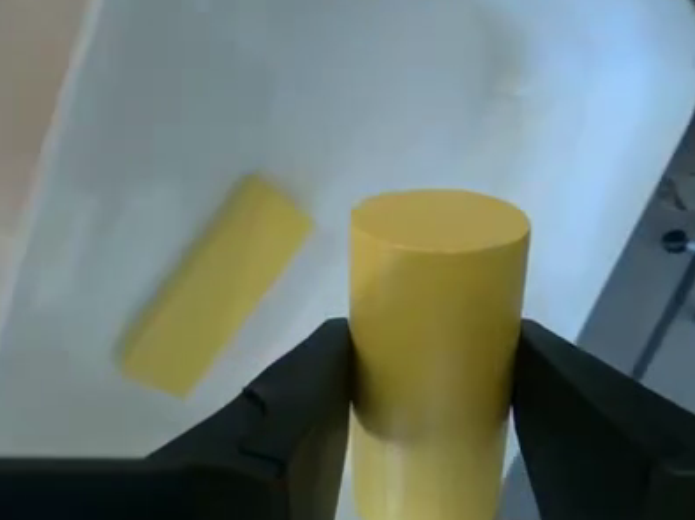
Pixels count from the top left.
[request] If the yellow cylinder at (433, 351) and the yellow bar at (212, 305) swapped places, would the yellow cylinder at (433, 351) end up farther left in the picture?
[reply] yes
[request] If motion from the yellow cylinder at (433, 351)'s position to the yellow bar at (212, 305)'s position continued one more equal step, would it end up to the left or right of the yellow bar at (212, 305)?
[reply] left
